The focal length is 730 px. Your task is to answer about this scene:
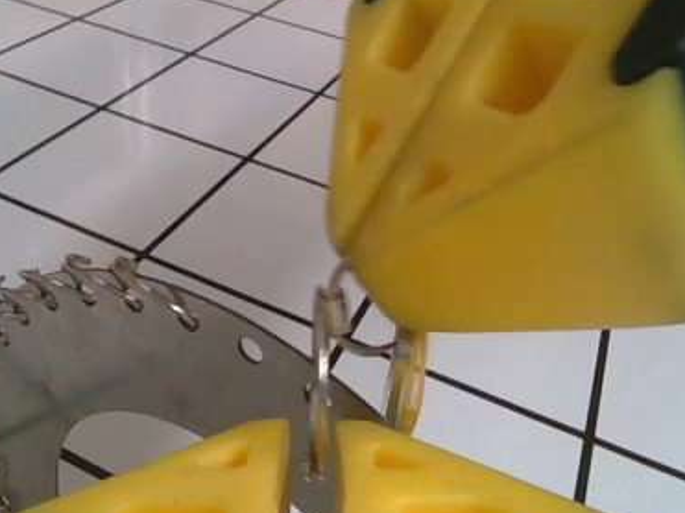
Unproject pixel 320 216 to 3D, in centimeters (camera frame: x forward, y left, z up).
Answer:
(37.2, 1.2, 2.1)

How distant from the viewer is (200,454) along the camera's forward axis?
0.082m

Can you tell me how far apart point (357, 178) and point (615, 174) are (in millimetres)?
29

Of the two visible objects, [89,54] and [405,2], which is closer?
[405,2]

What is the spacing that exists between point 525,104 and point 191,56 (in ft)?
1.488

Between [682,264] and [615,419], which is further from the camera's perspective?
[615,419]

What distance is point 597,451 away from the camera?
28.2 centimetres

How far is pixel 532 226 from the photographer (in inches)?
2.91

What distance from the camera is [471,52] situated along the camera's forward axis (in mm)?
79

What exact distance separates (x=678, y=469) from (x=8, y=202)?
0.310 metres

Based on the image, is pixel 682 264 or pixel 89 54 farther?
pixel 89 54

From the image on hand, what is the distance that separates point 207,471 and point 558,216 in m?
0.045

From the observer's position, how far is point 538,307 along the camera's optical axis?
0.083 metres

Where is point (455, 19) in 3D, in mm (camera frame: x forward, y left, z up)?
(82, -13, 27)

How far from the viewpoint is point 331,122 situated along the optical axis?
452 mm

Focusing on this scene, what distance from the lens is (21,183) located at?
1.172 feet

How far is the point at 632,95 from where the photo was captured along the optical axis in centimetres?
6.3
